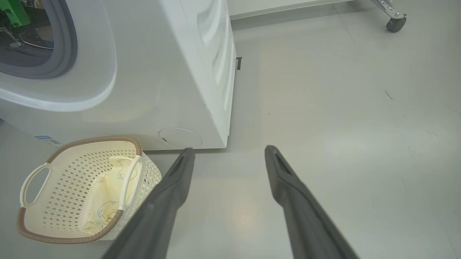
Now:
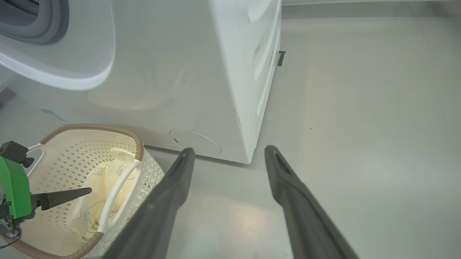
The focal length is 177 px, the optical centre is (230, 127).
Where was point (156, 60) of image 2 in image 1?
[147, 79]
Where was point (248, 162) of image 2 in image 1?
[224, 146]
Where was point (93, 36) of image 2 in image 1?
[96, 68]
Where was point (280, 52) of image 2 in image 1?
[237, 58]
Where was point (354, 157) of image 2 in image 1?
[301, 128]
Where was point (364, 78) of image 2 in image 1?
[303, 70]
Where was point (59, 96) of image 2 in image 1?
[60, 119]
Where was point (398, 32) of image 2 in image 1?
[326, 30]
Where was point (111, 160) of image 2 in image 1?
[109, 170]
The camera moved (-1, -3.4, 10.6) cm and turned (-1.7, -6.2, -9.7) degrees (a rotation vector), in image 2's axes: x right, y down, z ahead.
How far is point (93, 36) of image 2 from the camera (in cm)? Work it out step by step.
In image 1: (96, 68)
Lens distortion: too large to triangulate
Depth by eye ~ 20.6 cm
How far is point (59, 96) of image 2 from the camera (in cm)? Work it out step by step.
In image 1: (60, 119)
Lens distortion: too large to triangulate
Depth by eye ~ 33.2 cm
